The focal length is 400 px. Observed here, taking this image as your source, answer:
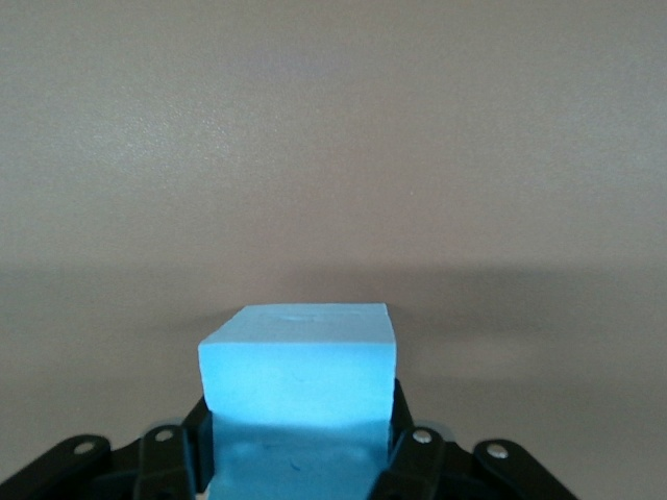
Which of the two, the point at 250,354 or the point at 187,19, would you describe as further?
the point at 187,19

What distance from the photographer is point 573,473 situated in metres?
0.185

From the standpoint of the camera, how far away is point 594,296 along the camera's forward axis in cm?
17.7

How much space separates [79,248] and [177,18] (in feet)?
0.352

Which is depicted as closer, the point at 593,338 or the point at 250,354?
the point at 250,354

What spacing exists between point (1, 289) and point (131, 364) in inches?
2.61

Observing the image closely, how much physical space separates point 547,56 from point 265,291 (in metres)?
0.156

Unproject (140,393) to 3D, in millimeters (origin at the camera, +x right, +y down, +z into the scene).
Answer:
(-89, 65, 182)

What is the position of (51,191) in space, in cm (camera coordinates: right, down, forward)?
(-12.4, -2.6, 17.4)

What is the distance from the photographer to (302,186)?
0.173 meters

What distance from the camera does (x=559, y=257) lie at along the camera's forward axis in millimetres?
176

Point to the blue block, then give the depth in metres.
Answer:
(300, 366), 0.119 metres

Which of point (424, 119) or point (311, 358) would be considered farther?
point (424, 119)

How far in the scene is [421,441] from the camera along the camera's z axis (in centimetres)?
11.1

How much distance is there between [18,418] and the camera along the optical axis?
0.602ft

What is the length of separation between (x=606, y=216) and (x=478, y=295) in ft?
0.212

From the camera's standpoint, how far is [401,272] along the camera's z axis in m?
0.176

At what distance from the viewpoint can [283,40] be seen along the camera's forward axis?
167 mm
